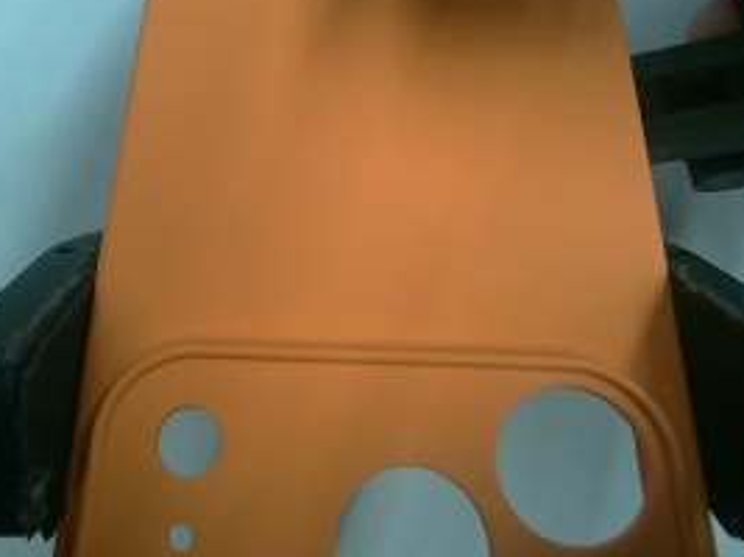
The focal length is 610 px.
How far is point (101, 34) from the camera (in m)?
0.183
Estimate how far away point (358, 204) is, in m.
0.075
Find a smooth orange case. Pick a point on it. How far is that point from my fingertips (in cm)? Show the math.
Where the fingertips would meet: at (358, 265), depth ≈ 11.4 cm
Smooth orange case: at (383, 249), depth ≈ 7.3 cm
Ahead = object depth - fingertip depth = 7.3 - 11.4 = -4.1 cm
Right of the fingertips ≈ 0.0 cm
Down from the fingertips ≈ -0.5 cm
Straight-line distance = √(ahead² + right² + down²) = √((-4.1)² + 0.0² + (-0.5)²) = 4.1 cm
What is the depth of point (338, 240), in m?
0.073
